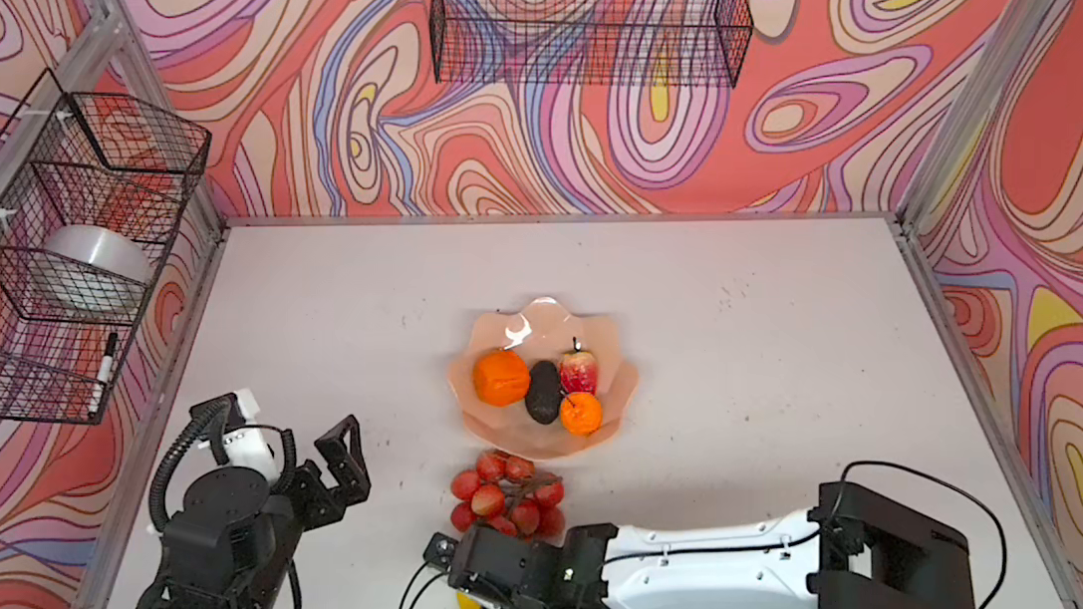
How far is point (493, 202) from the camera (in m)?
1.260
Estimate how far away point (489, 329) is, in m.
1.029
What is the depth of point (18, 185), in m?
0.740
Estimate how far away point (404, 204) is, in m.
1.258
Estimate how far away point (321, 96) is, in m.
1.101
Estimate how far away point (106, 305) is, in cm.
74.9
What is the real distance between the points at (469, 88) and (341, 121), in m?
0.212
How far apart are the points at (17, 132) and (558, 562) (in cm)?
72.7
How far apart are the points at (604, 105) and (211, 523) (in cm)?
83.8
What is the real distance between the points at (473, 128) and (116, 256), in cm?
56.1
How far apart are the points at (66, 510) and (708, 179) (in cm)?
103.2
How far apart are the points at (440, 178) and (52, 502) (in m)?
0.698
